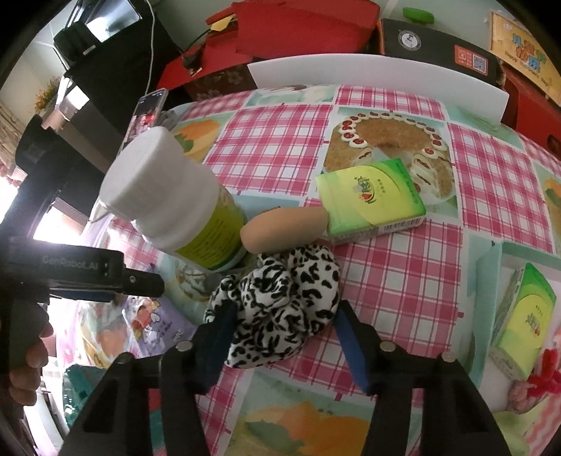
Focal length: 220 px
Taking depth into account, what's the distance between the surface at column 399, row 343 and the surface at column 245, row 329? Report lengths in metres. Digits only. -> 0.089
Is the surface at column 164, row 267 more than 0.1m from where the picture was taken? (Y/N) -> Y
What's the depth to the surface at column 291, row 360? Report lengths in metres. Digits only. -> 0.113
Estimate the camera's range to the surface at column 300, row 362. Report lengths in metres. Digits only. -> 0.112
What distance separates the surface at column 177, row 150 from the surface at column 300, row 362? Report lengths in metres. Digits only. -> 0.134
